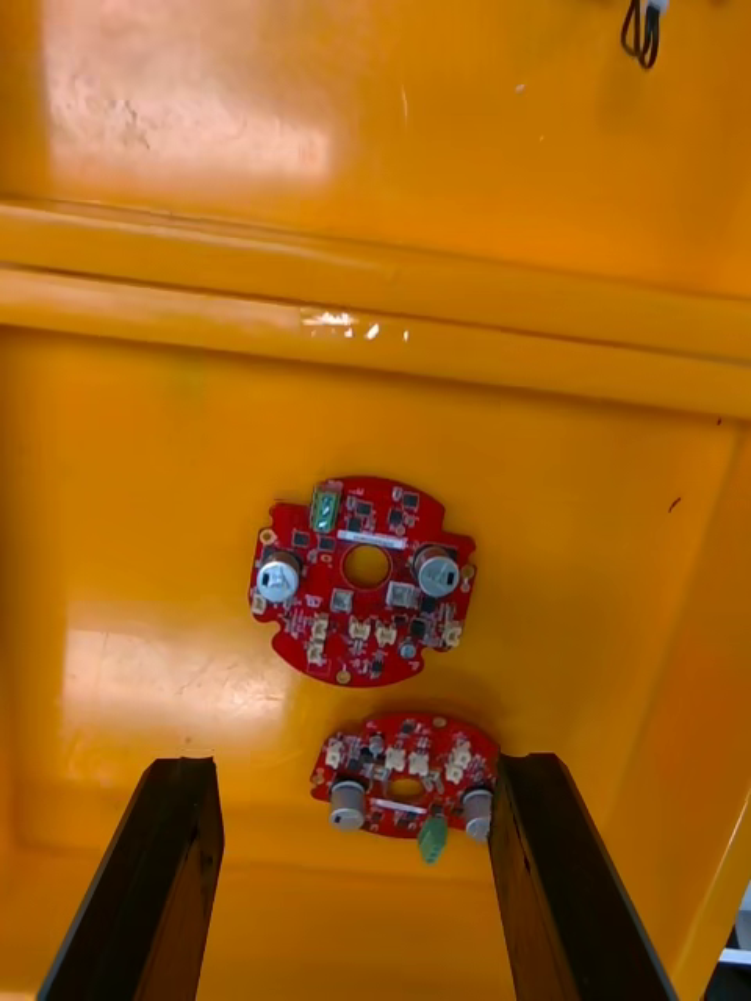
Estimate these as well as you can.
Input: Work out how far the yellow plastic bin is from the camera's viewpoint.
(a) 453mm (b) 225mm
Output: (b)
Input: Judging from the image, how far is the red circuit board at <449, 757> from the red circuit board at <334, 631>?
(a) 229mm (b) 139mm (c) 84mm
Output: (c)
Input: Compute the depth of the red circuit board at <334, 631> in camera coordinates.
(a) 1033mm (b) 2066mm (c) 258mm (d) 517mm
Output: (c)
